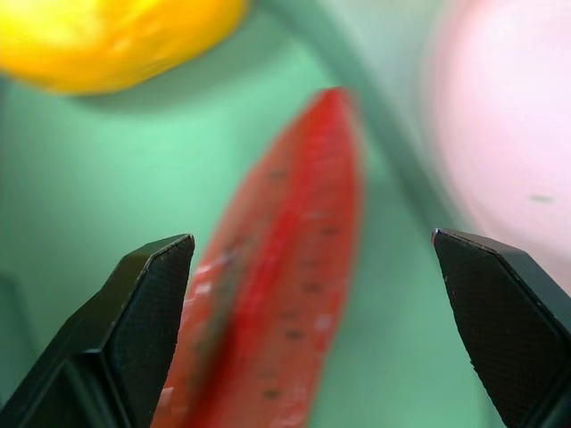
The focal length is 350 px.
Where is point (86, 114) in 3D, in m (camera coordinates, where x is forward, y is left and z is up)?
(0.161, 0.090, 0.046)

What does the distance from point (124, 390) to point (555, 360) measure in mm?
74

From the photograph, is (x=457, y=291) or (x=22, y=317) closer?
(x=457, y=291)

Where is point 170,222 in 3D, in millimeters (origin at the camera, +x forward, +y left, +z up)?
(152, 48, -4)

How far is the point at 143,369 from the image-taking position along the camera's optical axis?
2.63 inches

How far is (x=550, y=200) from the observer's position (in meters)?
0.16

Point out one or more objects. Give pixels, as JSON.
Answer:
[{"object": "wedge", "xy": [276, 293]}]

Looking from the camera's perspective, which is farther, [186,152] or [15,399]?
[186,152]

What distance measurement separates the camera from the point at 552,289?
0.211 feet

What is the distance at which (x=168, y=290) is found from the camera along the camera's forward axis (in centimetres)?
8.1

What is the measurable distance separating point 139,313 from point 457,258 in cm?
7.5

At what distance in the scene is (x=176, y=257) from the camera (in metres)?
0.09

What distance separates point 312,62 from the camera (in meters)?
0.17

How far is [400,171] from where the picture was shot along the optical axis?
15.6 cm

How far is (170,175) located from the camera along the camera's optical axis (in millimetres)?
157

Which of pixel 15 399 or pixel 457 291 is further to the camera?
pixel 457 291

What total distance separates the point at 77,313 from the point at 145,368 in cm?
1.7

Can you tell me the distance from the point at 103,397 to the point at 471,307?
0.256 feet
